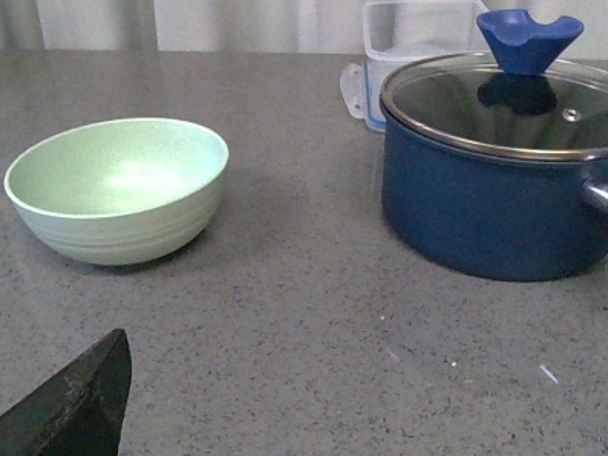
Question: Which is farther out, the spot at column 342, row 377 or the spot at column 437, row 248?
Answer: Of the pair the spot at column 342, row 377 and the spot at column 437, row 248, the one farther out is the spot at column 437, row 248.

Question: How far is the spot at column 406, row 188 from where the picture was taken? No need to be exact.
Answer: The range from the camera to the spot at column 406, row 188 is 0.37 m.

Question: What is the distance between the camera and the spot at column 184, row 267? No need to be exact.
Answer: The picture puts the spot at column 184, row 267 at a depth of 0.37 m.

